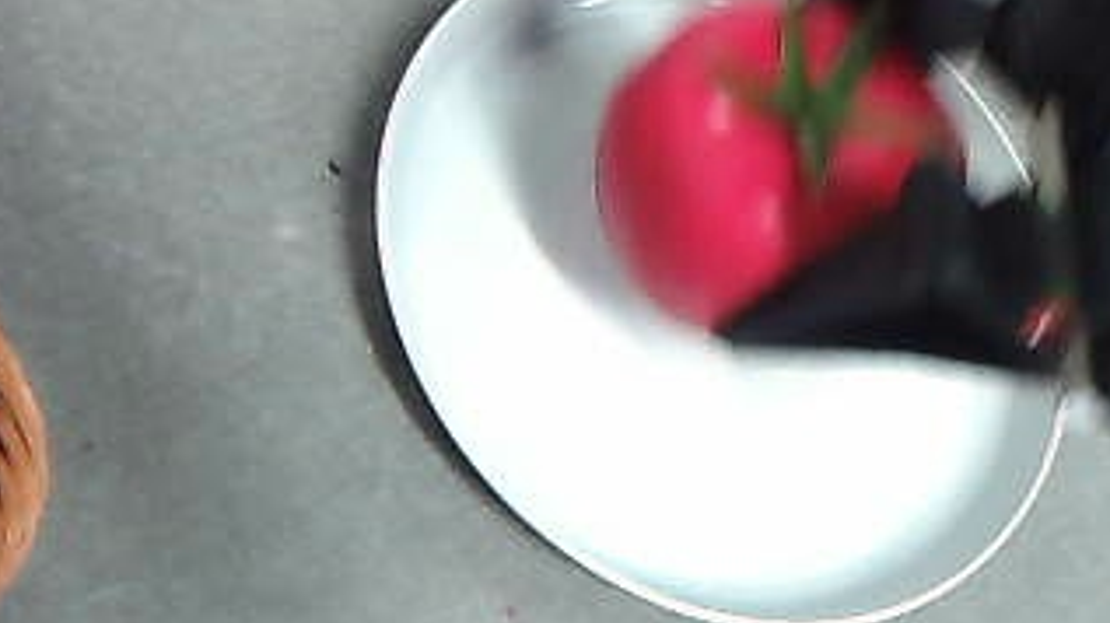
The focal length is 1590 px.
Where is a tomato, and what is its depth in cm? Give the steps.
Position in the image: (772, 131)
Opposite edges: (685, 29), (827, 250)
Apparent size = √((827 - 685)² + (250 - 29)²) = 263 px
Actual size ≈ 5.7 cm
Distance = focal length × actual size / apparent size = 1590 × 5.7 / 263 = 34.5 cm
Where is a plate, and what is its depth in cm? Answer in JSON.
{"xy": [747, 488], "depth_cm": 39.0}
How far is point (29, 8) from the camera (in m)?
0.351
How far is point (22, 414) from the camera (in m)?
0.263
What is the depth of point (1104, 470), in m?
0.447
